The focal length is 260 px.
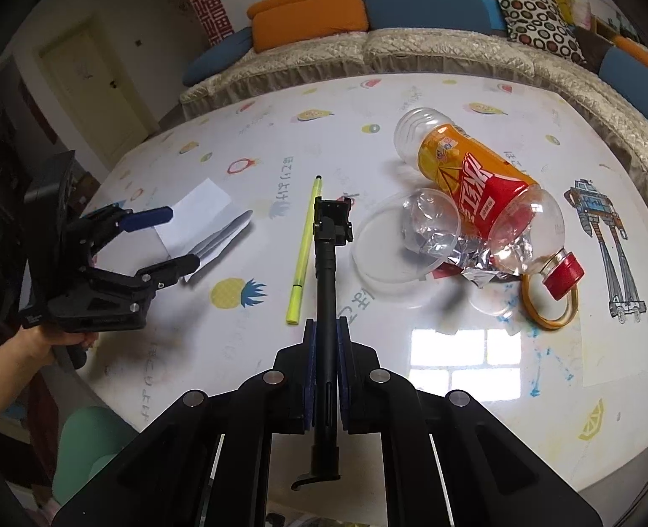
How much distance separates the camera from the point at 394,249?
0.211 metres

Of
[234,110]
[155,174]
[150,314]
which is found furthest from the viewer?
[234,110]

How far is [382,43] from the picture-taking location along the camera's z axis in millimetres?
751

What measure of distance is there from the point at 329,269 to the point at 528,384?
16.4cm

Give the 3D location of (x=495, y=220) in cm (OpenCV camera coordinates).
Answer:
(11.3, -2.8, 14.2)

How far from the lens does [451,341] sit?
16.1 cm

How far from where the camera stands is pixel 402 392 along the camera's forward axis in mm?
69

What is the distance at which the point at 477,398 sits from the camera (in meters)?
0.134

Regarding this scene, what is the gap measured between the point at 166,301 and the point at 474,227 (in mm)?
304

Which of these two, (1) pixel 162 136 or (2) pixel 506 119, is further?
(1) pixel 162 136

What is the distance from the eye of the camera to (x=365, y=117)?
33.9cm

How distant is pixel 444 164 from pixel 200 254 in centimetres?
24.0

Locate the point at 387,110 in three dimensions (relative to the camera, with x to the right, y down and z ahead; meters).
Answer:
(0.097, -0.233, 0.338)

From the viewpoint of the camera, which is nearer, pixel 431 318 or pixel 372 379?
pixel 372 379

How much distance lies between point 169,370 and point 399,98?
0.494 meters

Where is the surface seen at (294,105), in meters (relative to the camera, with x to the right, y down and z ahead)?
(-0.057, -0.302, 0.427)

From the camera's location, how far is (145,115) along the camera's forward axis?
7.062 ft

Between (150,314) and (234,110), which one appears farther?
(234,110)

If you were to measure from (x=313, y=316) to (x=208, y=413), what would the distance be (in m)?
0.139

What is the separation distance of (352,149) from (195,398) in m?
0.309

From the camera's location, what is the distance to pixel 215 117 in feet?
1.711

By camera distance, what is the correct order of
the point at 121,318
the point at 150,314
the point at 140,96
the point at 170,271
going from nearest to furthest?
the point at 121,318, the point at 170,271, the point at 150,314, the point at 140,96

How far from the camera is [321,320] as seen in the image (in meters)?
0.114
